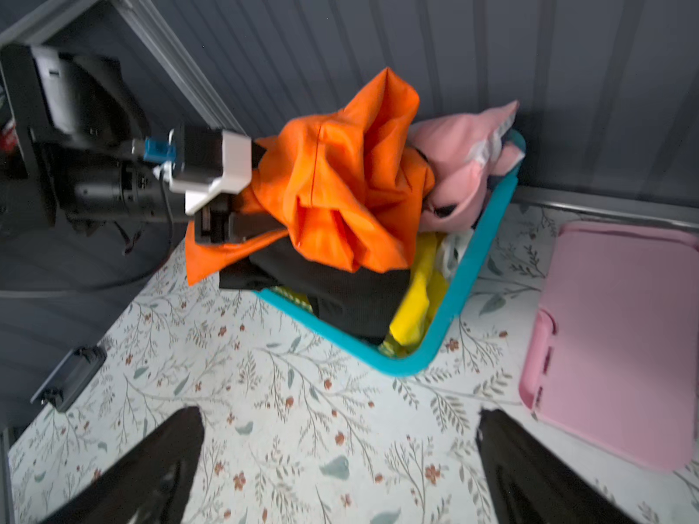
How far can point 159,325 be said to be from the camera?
53.4 centimetres

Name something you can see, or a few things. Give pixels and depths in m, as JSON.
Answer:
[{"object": "yellow cloth", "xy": [416, 291], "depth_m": 0.250}, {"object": "teal basket", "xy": [458, 291], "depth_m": 0.241}, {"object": "orange shorts", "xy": [344, 190], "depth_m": 0.184}, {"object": "black shorts", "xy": [344, 280], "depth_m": 0.241}, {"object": "pink cloth", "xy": [458, 149], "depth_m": 0.247}, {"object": "pink tray", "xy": [625, 326], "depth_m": 0.254}]

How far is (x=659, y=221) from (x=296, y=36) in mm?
482

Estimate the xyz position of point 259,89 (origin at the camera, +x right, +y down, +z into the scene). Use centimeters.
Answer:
(-17.3, -30.6, 55.2)

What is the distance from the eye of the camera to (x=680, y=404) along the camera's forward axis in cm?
21.8

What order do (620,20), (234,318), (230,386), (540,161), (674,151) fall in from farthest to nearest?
(234,318) > (230,386) > (540,161) > (674,151) > (620,20)

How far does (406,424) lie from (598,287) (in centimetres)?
21.8

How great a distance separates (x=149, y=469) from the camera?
0.222 ft

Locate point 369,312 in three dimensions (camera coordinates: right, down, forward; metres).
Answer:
(0.016, 0.038, 0.239)

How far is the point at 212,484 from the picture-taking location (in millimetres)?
347

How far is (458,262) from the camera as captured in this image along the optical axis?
0.268m

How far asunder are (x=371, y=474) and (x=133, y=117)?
1.191 ft

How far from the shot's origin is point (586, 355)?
0.255 metres

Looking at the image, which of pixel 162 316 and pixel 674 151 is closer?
pixel 674 151

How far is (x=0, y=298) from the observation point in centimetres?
49.2

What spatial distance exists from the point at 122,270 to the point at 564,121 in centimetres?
77.6

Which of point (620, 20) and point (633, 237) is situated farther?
point (633, 237)

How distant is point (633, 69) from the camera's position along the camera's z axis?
23.8 cm
